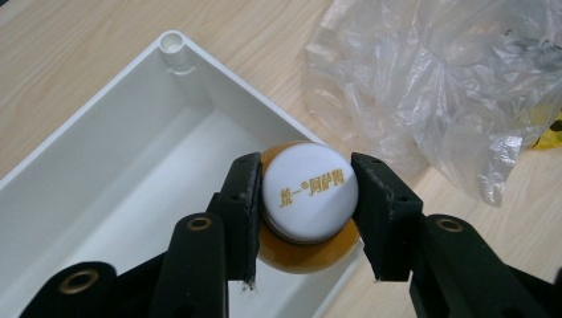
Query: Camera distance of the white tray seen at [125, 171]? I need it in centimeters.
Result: 25 centimeters
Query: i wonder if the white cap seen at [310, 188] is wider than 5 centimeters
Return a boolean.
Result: False
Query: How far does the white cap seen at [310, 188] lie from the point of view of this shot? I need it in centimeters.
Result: 9 centimeters
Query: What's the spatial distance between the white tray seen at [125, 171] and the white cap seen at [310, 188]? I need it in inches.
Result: 9 inches
